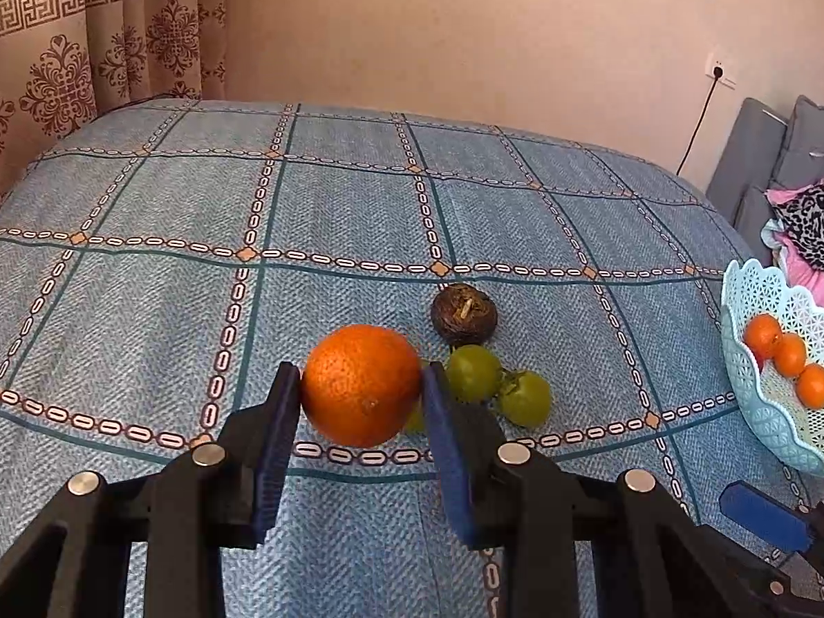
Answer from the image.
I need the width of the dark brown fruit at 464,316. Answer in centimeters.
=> That'd be about 3.7 centimeters.
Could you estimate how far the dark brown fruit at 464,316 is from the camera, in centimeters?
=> About 22.6 centimeters.
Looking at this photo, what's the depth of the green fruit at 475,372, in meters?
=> Around 0.198 meters.
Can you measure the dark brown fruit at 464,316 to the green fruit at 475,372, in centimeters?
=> Somewhere around 3.7 centimeters.
